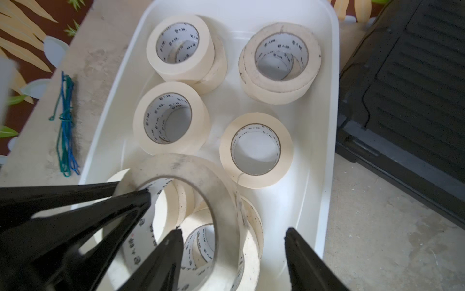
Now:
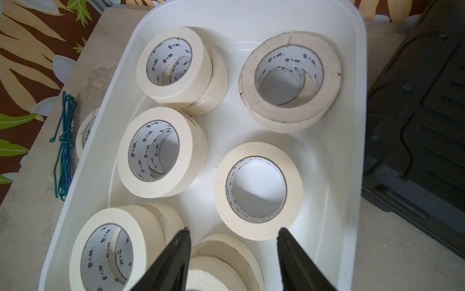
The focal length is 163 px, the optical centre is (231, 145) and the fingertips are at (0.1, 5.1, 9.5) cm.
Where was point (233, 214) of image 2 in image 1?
[236, 168]
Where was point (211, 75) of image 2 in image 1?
[214, 58]
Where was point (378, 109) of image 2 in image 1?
[347, 82]
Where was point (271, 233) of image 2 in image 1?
[266, 183]
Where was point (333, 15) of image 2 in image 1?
[314, 10]
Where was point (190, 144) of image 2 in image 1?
[202, 112]
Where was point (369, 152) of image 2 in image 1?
[341, 112]
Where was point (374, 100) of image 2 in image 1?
[344, 76]
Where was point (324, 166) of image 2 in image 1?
[309, 130]
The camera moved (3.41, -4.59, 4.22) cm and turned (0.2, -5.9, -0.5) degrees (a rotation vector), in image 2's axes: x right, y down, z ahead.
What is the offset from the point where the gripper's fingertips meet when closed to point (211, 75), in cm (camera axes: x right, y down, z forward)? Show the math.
In image 1: (214, 58)
Lens distortion: small
Corrected for the turn = (214, 58) rotated by (-0.2, 5.9, 0.5) degrees = (232, 59)
Disparity in x = 232 - 211 = 21 px
Pixels from centre = 232 - 231 = 1 px
Depth = (focal length * move right - pixels from centre * move ahead) / disparity = (163 * 3.41 - 1 * 4.22) / 21 = (555.83 - 4.22) / 21 = 551.61 / 21 = 26.3 cm
Right of the camera ≈ -3.2 cm
Down from the camera ≈ -10.5 cm
Offset = (right, down, depth) - fingertips = (-3.2, -10.5, 26.3) - (0.1, 5.1, 9.5) = (-3.3, -15.6, 16.8) cm
If I closed now, would that point be between the fingertips? no
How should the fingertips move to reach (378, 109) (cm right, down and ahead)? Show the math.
In image 1: (347, 82)
Lens distortion: small, but non-square pixels can throw off triangulation
Depth by eye ≈ 17.0 cm
Right of the camera ≈ 15.4 cm
Down from the camera ≈ -3.5 cm
Offset = (right, down, depth) - fingertips = (15.4, -3.5, 17.0) - (0.1, 5.1, 9.5) = (15.3, -8.6, 7.5) cm
If I closed now, would that point be between the fingertips? no
